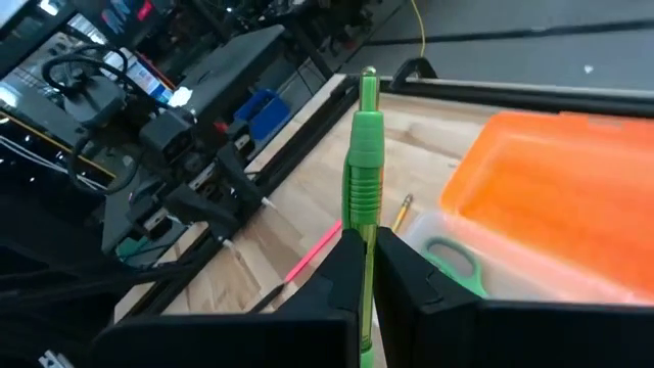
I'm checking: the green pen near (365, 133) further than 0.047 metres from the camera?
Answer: yep
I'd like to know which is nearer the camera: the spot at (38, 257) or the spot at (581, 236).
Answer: the spot at (581, 236)
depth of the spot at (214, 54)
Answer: approx. 1.39 metres
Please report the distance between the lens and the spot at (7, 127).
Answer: approx. 2.76 metres
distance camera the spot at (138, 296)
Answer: approx. 0.70 metres
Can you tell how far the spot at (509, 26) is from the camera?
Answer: approx. 2.10 metres
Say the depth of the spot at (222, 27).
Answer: approx. 1.33 metres
